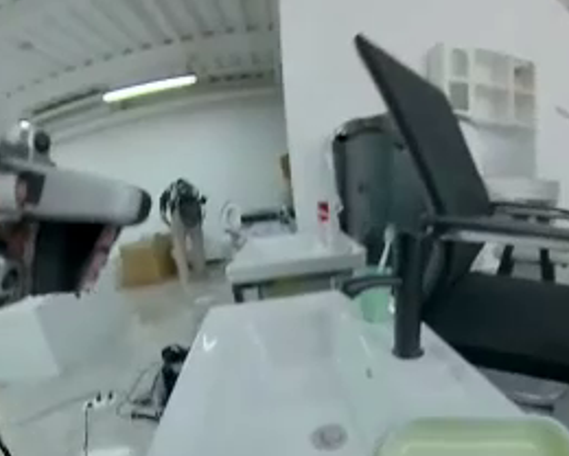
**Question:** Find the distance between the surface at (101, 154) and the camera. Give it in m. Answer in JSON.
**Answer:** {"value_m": 4.93}

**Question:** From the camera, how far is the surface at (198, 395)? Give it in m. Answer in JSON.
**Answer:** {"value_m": 0.41}

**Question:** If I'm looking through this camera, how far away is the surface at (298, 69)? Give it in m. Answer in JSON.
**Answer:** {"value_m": 2.01}

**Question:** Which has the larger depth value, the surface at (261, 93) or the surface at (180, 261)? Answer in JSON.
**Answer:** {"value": "surface at (261, 93)"}

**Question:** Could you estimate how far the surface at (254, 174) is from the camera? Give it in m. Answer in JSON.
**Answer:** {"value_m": 5.03}

